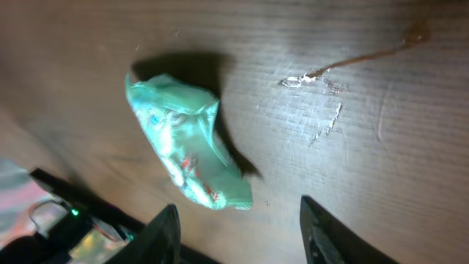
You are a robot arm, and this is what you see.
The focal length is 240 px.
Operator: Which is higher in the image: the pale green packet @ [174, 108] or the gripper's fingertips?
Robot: the pale green packet @ [174, 108]
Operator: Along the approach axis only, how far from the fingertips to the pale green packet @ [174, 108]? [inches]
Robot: 2.2
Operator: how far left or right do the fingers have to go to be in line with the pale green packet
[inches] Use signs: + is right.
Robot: -1.3
